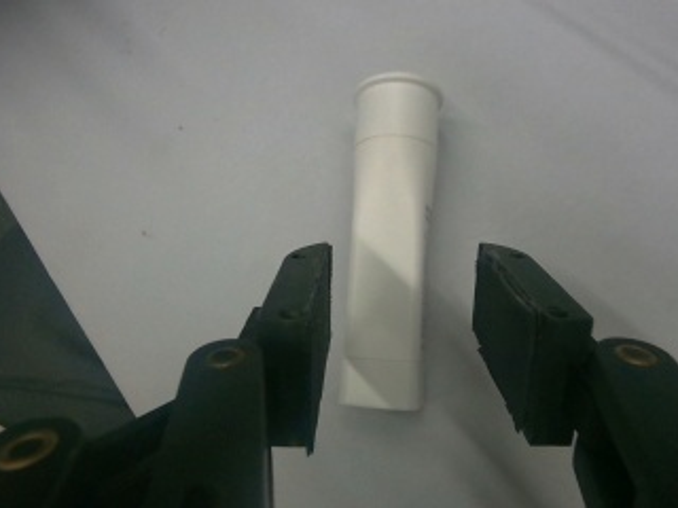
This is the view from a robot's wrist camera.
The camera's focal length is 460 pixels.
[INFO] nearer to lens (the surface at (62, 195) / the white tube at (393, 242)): the white tube at (393, 242)
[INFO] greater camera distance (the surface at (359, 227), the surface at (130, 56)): the surface at (130, 56)
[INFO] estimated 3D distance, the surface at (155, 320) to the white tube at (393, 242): 88 millimetres
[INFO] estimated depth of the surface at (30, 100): 204 millimetres
